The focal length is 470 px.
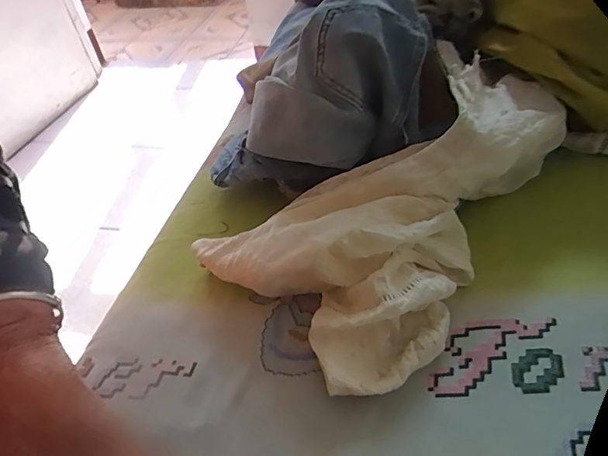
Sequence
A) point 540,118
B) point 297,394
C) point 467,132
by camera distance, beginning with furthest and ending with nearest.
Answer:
1. point 540,118
2. point 467,132
3. point 297,394

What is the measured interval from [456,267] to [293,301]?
6.74 inches

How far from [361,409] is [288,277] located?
0.457 ft

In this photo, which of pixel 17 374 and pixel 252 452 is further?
pixel 252 452

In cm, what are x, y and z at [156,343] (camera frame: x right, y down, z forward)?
(-15.0, 11.8, 47.7)

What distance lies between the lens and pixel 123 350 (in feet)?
1.555

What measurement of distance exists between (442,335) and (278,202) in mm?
280

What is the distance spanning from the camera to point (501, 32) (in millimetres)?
597

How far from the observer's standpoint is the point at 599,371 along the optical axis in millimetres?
411

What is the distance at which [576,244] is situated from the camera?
513 mm

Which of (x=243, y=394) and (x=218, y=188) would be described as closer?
(x=243, y=394)

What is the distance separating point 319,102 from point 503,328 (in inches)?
11.26

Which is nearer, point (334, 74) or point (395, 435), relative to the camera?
point (395, 435)

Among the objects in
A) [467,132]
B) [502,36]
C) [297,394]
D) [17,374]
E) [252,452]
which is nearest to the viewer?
[17,374]

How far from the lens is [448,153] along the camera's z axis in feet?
1.570

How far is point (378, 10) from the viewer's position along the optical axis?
474 mm

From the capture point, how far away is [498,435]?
15.20 inches

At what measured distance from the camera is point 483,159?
0.486 meters

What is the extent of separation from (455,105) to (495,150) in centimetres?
6.3

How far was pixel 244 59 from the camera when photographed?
225.3cm

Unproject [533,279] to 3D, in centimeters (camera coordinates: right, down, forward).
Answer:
(24.2, 5.4, 49.5)

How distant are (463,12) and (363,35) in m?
0.209

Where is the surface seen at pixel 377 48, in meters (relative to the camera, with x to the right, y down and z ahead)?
(0.072, -0.176, 0.460)
